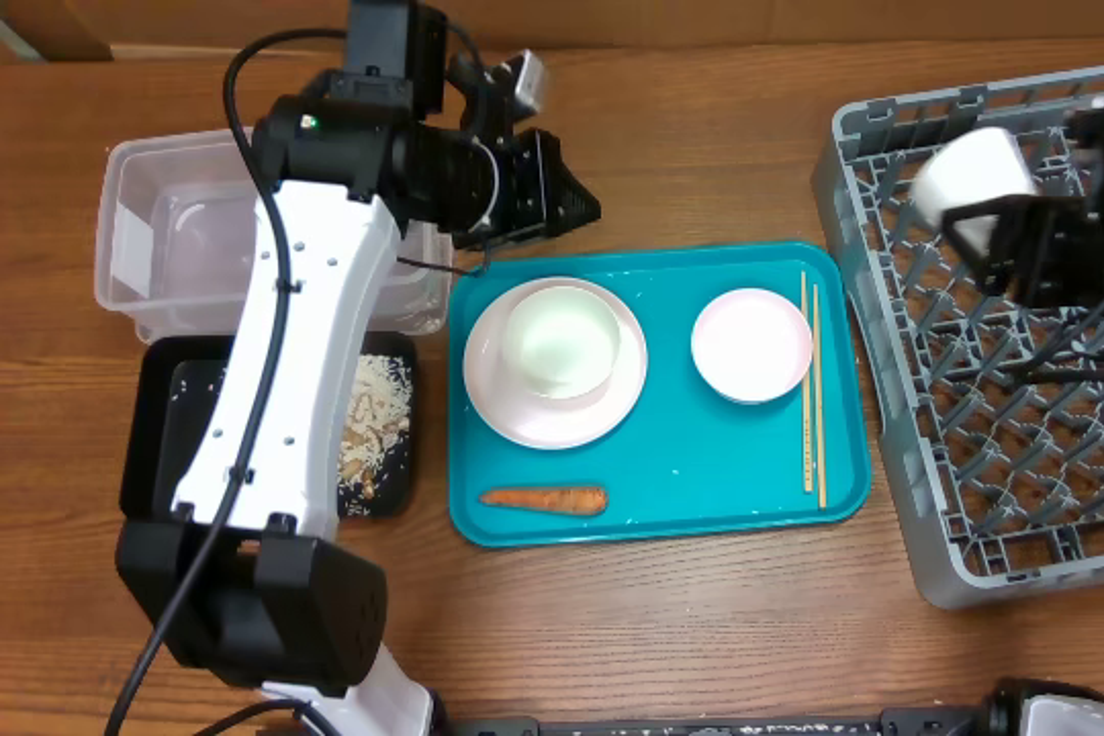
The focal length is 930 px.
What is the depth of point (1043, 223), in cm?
57.2
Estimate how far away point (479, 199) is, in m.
0.615
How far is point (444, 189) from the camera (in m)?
0.593
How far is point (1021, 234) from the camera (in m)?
0.594
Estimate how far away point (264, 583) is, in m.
0.415
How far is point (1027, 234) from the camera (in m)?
0.583
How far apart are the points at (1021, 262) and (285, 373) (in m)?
0.448
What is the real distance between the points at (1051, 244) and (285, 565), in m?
0.473
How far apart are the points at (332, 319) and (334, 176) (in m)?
0.078
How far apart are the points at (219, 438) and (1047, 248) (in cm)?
48.2
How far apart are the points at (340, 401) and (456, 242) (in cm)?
23.3
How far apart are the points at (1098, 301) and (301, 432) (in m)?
0.467
